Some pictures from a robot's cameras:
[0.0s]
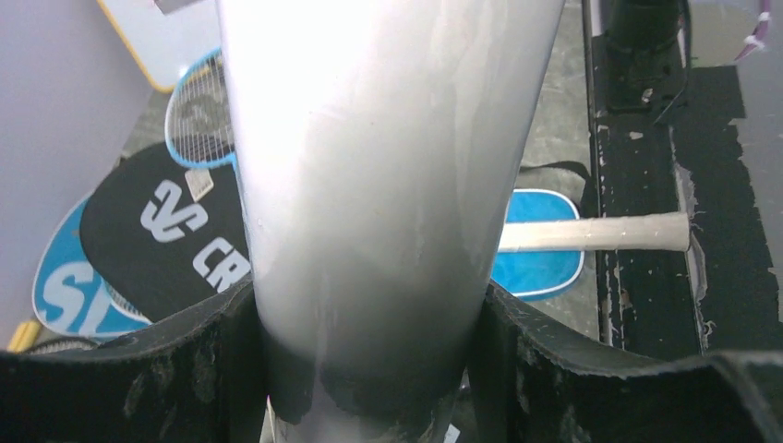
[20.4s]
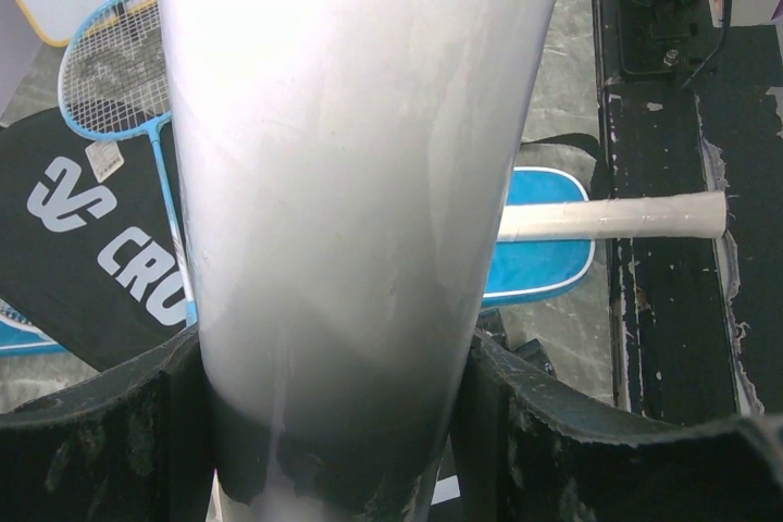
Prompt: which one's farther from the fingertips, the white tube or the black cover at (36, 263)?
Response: black cover

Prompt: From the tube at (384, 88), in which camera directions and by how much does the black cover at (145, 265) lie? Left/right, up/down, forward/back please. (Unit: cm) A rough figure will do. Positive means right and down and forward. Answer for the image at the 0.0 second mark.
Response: -29, 7, 42

